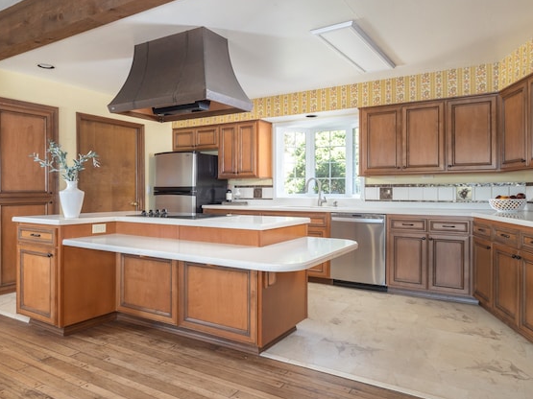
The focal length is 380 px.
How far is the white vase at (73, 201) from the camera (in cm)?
299.8
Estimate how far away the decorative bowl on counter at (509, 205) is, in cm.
346.9
